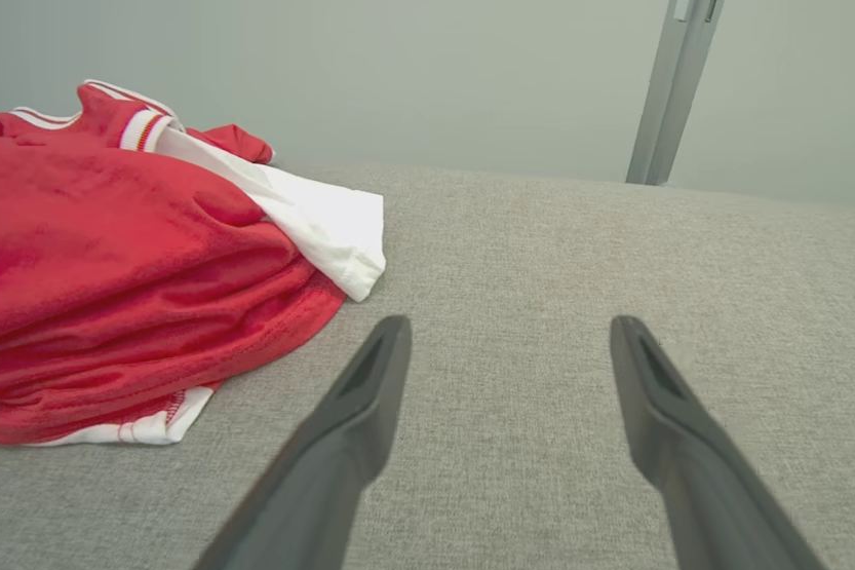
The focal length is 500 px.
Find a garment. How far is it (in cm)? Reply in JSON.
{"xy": [75, 258], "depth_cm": 18.5}
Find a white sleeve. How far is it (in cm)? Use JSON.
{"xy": [321, 223], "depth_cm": 25.7}
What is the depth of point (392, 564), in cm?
17.1
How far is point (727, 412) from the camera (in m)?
0.229
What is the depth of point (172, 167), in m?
0.201
